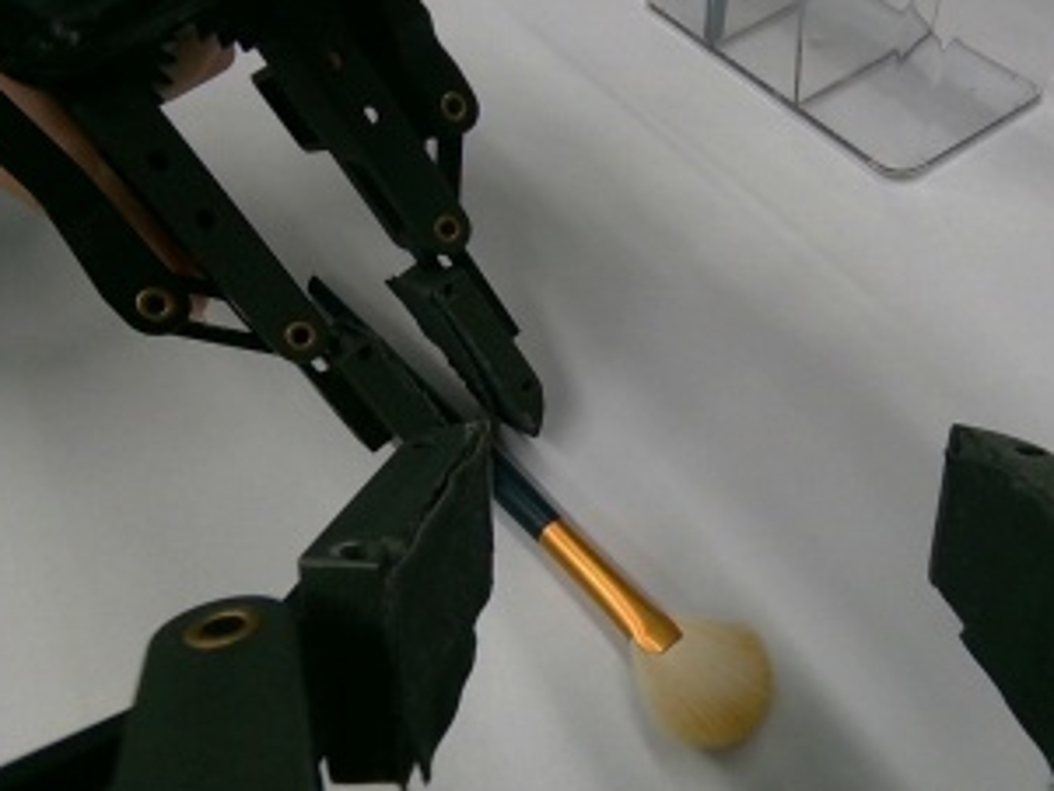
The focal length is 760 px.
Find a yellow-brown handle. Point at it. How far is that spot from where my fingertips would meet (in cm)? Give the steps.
Where the fingertips would meet: pixel (700, 461), depth ≈ 11.2 cm
Yellow-brown handle: pixel (639, 617), depth ≈ 14.6 cm
Ahead = object depth - fingertip depth = 14.6 - 11.2 = 3.4 cm
Right of the fingertips ≈ -0.9 cm
Down from the fingertips ≈ 3.2 cm
Distance = √(ahead² + right² + down²) = √(3.4² + (-0.9)² + 3.2²) = 4.8 cm
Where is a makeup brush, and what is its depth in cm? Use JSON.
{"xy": [698, 659], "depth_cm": 14.1}
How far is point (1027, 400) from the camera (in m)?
0.166
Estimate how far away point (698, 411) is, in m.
0.176
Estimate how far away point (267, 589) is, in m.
0.167
